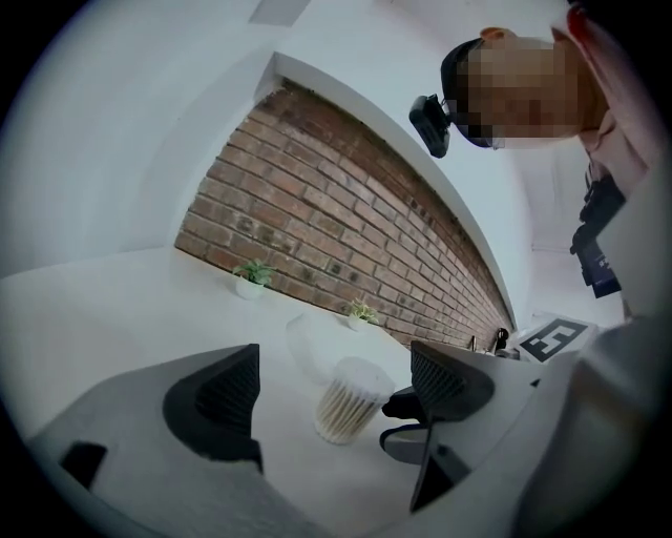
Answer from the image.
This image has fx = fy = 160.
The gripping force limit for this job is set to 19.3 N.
[request] Depth to the point seen at (312, 342), please. A rough figure will do.
[reply] It's 0.30 m away.
[request] I need the actual distance from the point seen at (312, 342) to the point at (285, 396), not the on-screen one. A rough figure will do.
[reply] They're about 0.15 m apart.
[request] farther from camera: the point at (258, 162) than the point at (382, 251)? (Y/N)
[reply] N
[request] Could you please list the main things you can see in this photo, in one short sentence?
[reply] I can see two gripper jaws, a clear container of thin white sticks, two small potted plants, a wall, a black-and-white marker and a person wearing a head-mounted device.
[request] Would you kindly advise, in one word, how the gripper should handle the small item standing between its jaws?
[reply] Gently
[request] From the camera's point of view, is the point at (217, 213) or the point at (234, 301) farther away?
[reply] The point at (217, 213) lies farther out.
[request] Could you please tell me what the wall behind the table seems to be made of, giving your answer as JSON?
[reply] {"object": "wall", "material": "brick"}
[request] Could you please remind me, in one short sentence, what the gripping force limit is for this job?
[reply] The gripping force limit for this job is 19.3 N.
